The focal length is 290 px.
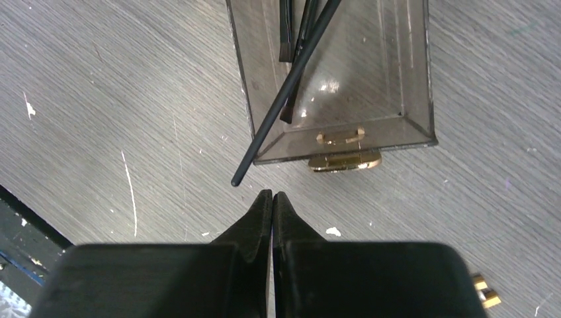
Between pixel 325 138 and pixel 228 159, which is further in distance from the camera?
pixel 228 159

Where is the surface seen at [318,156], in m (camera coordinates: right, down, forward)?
(0.021, -0.003, 0.144)

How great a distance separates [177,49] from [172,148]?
0.07 meters

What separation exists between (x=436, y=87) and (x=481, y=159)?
53mm

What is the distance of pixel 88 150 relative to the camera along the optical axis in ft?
0.81

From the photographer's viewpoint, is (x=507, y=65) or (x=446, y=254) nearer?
(x=446, y=254)

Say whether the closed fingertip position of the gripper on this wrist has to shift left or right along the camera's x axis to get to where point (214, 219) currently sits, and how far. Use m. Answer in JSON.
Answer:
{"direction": "left", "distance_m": 0.048}

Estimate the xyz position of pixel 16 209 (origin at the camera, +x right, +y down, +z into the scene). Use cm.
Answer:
(-26.7, 4.7, 29.0)

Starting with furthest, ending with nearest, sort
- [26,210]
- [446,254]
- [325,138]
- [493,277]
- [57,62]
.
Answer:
[26,210] > [57,62] > [493,277] > [325,138] > [446,254]

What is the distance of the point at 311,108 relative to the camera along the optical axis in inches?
7.48

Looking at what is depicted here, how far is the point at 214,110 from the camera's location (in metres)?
0.21

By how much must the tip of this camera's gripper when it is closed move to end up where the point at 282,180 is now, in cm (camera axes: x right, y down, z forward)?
(0.7, -0.5, 6.0)

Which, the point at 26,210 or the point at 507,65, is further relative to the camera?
the point at 26,210

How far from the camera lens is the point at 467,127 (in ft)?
0.56

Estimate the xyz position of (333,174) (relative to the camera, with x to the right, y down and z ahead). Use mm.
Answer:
(39, 8, 199)

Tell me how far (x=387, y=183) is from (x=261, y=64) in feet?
0.38

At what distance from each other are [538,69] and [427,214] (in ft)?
0.33

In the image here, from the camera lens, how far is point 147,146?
0.754 feet

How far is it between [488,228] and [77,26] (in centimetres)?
32.5

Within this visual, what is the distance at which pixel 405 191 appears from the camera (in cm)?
19.0

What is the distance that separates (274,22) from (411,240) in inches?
6.98

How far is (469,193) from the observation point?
0.593ft

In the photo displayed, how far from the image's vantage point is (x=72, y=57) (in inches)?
8.83

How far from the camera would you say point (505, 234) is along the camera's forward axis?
0.18 metres

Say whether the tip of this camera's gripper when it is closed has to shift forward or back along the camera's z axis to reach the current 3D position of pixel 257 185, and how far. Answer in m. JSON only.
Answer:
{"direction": "forward", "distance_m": 0.066}

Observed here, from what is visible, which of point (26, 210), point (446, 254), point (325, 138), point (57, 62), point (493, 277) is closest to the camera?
point (446, 254)

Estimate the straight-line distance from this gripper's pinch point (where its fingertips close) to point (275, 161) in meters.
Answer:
0.03
